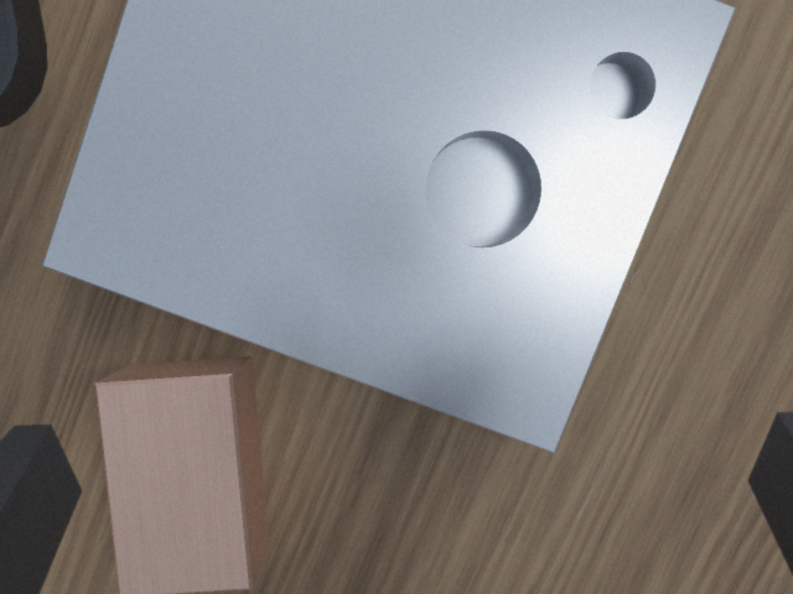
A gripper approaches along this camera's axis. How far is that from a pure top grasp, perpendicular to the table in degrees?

About 6°

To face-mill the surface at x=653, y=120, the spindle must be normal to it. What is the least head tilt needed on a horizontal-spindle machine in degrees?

About 90°

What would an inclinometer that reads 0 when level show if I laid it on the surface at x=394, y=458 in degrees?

About 0°

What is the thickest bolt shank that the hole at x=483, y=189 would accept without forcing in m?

About 0.03 m

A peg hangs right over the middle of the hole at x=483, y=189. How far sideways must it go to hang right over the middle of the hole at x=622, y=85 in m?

About 0.04 m

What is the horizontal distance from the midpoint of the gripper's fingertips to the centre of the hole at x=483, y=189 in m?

About 0.04 m

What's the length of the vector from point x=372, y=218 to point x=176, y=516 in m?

About 0.09 m

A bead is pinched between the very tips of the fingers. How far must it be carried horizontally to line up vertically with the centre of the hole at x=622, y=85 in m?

About 0.09 m

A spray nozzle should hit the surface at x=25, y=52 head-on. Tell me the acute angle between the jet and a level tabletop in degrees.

About 0°

